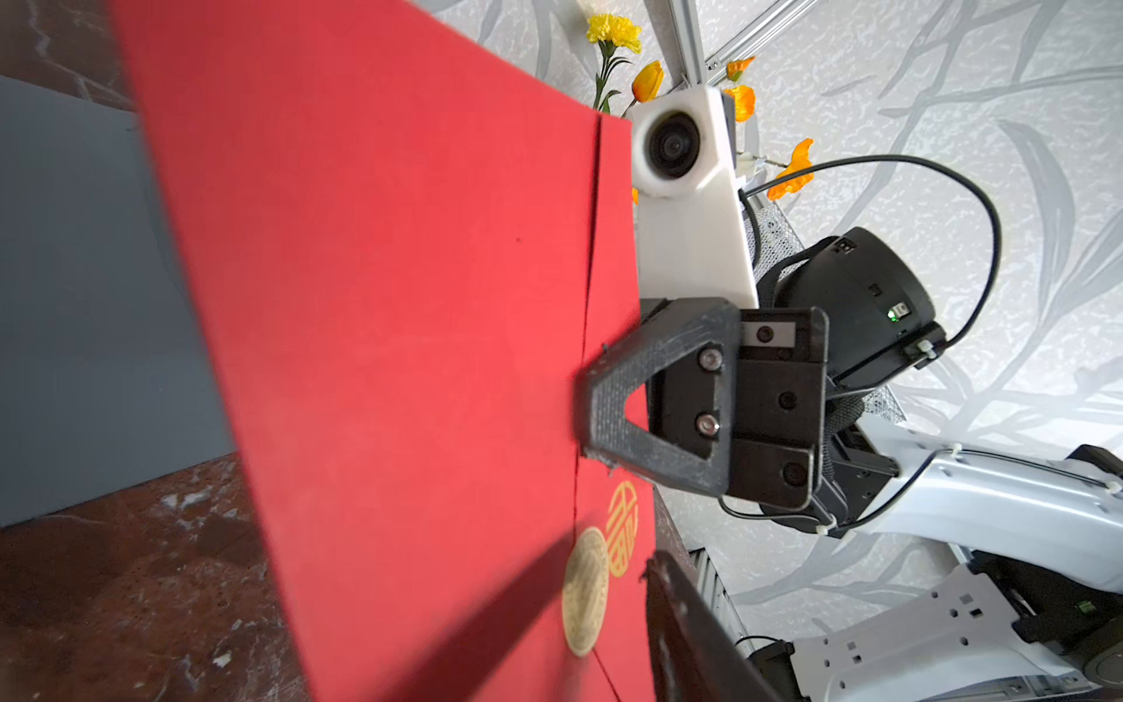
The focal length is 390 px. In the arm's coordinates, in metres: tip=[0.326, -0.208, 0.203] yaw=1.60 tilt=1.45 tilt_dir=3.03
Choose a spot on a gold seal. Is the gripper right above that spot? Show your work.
Gold seal: at (586, 568)
Going straight down, the gripper lands at: (559, 571)
Gap right in the image ≈ 0.004 m
Gap up in the image ≈ 0.001 m
Image right, in the arm's axes = (cos(yaw), sin(yaw)) = (cos(1.60), sin(1.60)) = (-0.029, 1.000)
Image up, in the arm's axes = (-sin(yaw), cos(yaw)) = (-1.000, -0.029)
Move = gap right · image right + gap up · image up = 0.004 · (-0.029, 1.000) + 0.001 · (-1.000, -0.029) = (-0.001, 0.004) m
Goal = tip + move = (0.326, -0.208) + (-0.001, 0.004) = (0.325, -0.204) m
Length of the move = √((-0.001)² + 0.004²) = 0.004 m
Lined up (within 0.02 m)? 0.004 < 0.02, so yes
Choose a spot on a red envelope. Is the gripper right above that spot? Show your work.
Red envelope: at (399, 203)
Going straight down, the gripper lands at: (559, 571)
Gap right in the image ≈ -0.076 m
Gap up in the image ≈ 0.004 m
Image right, in the arm's axes = (cos(yaw), sin(yaw)) = (cos(1.60), sin(1.60)) = (-0.029, 1.000)
Image up, in the arm's axes = (-sin(yaw), cos(yaw)) = (-1.000, -0.029)
Move = gap right · image right + gap up · image up = -0.076 · (-0.029, 1.000) + 0.004 · (-1.000, -0.029) = (-0.002, -0.076) m
Goal = tip + move = (0.326, -0.208) + (-0.002, -0.076) = (0.324, -0.284) m
Length of the move = √((-0.002)² + (-0.076)²) = 0.076 m
Lined up (within 0.02 m)? 0.076 ≥ 0.02, so no
